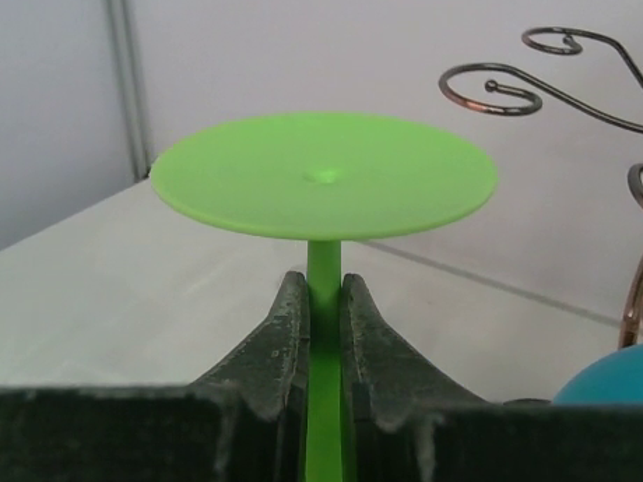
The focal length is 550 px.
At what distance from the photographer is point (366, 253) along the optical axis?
2.408 ft

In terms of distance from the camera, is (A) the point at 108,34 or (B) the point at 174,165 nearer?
(B) the point at 174,165

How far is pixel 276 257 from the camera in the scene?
720 mm

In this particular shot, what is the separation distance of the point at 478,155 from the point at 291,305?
0.053m

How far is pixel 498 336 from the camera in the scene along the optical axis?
600 mm

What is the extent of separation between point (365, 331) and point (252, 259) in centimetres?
62.2

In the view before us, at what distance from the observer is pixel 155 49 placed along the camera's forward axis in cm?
82.4

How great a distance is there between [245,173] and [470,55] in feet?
1.772

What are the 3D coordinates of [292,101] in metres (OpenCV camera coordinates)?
(-0.039, -0.190, 0.738)

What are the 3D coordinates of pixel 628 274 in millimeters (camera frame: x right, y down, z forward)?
(351, 38, 615)

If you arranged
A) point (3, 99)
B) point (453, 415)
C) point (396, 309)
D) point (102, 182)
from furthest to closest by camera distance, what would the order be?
point (102, 182) → point (3, 99) → point (396, 309) → point (453, 415)

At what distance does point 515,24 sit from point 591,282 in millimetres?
314

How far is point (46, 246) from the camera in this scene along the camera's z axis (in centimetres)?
72.6

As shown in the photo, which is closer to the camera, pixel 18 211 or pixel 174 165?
pixel 174 165

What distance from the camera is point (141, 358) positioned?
0.559m

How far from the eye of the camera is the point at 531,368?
1.834ft

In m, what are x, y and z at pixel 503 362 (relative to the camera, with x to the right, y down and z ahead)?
(0.190, 0.126, 0.566)

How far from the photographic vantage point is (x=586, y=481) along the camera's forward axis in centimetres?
3.1

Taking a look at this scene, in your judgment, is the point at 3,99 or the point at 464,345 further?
the point at 3,99

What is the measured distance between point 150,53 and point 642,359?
2.663 ft

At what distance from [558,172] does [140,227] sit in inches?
21.67

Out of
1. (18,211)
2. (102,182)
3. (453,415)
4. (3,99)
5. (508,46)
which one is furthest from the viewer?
(102,182)

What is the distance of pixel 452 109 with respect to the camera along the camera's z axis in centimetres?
62.9
